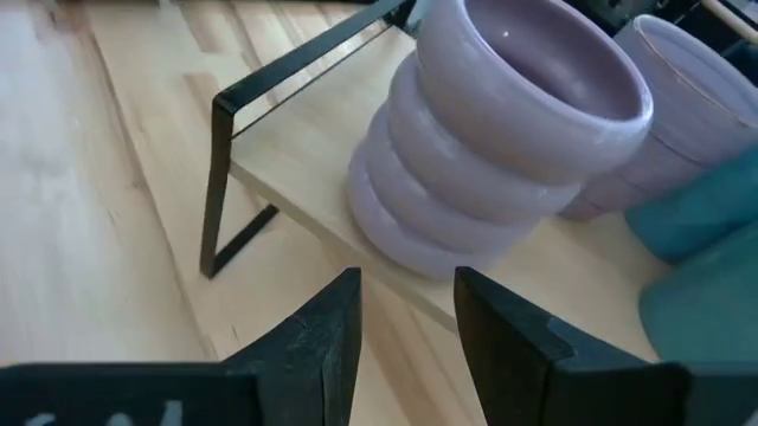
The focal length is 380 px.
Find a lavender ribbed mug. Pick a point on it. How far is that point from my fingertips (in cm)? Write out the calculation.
Where the fingertips would meet: pixel (413, 280), depth ≈ 10.9 cm
Lavender ribbed mug: pixel (514, 114), depth ≈ 11.2 cm
Ahead = object depth - fingertip depth = 11.2 - 10.9 = 0.3 cm
Right of the fingertips ≈ 3.0 cm
Down from the fingertips ≈ -4.8 cm
Straight-line distance = sqrt(ahead^2 + right^2 + down^2) = sqrt(0.3^2 + 3.0^2 + (-4.8)^2) = 5.7 cm
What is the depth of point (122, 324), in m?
0.260
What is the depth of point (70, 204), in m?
0.289
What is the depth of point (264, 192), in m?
0.191
